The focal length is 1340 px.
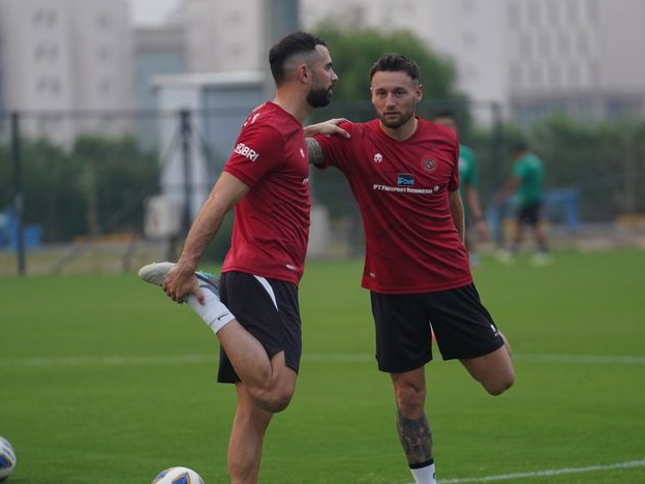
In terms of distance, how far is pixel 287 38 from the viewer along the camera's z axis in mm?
6946

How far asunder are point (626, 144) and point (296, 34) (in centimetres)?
3037

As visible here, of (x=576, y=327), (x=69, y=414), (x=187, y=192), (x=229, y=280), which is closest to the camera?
(x=229, y=280)

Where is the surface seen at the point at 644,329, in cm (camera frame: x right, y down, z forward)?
(370, 100, 1541)

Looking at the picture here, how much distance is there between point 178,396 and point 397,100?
4963 millimetres

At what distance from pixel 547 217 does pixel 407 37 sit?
104ft

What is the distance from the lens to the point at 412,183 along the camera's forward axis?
738 cm

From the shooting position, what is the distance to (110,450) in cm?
904

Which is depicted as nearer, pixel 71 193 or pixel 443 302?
pixel 443 302

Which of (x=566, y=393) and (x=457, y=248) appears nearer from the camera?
(x=457, y=248)

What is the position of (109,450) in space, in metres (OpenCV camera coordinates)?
(-1.44, 1.41, 9.04)

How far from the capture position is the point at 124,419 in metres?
10.3

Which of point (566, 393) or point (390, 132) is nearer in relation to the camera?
point (390, 132)

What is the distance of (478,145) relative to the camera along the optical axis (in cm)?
3996

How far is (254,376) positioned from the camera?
259 inches

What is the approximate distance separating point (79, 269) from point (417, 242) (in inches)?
901

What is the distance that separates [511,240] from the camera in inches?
1223

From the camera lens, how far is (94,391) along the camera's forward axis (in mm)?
11833

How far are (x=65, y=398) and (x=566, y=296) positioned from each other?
396 inches

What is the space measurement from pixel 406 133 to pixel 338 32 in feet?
190

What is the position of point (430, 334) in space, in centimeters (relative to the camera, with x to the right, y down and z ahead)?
(61, 52, 751)

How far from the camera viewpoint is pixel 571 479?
7848 millimetres

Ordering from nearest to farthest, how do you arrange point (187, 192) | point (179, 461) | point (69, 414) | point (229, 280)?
1. point (229, 280)
2. point (179, 461)
3. point (69, 414)
4. point (187, 192)
